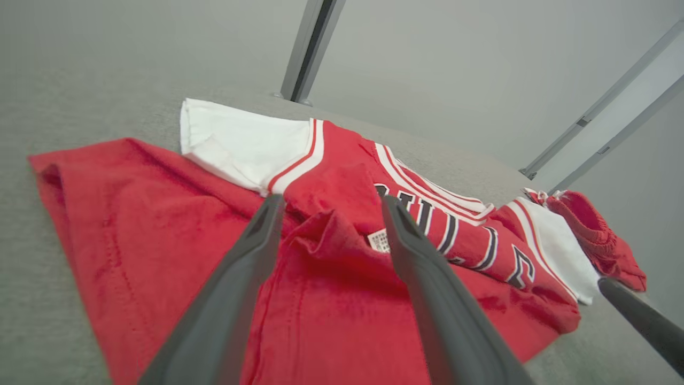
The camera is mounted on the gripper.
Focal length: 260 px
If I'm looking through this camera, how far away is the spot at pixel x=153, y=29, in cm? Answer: 46.6
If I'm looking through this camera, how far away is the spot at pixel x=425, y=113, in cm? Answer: 77.8
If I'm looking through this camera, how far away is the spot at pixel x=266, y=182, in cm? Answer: 17.2
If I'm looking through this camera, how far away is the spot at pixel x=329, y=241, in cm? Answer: 12.7
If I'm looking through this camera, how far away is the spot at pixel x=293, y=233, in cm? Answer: 14.4
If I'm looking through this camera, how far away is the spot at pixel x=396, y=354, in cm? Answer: 13.3
